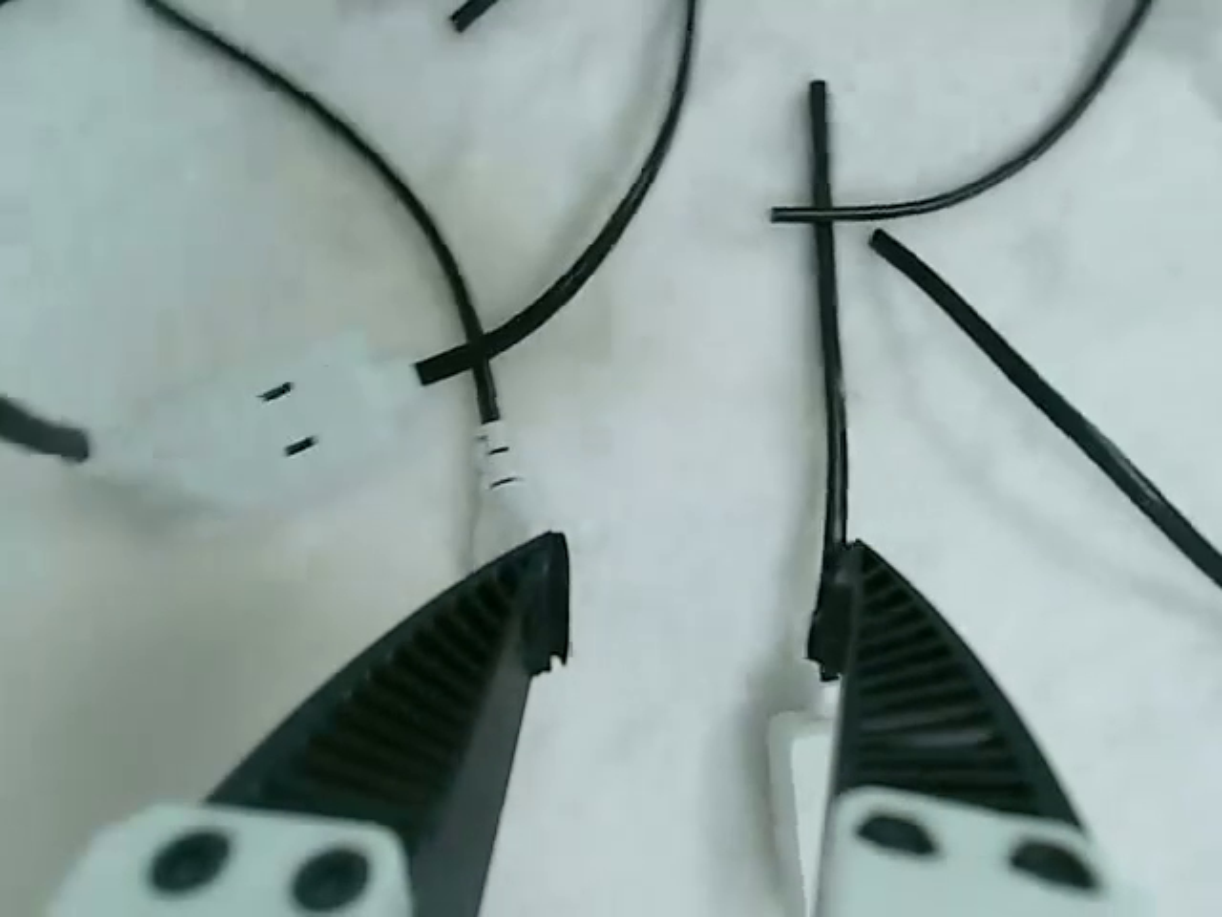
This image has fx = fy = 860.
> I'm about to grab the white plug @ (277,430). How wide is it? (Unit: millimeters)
32
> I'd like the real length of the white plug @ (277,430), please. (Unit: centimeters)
6.5
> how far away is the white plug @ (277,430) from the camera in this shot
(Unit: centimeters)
19.0
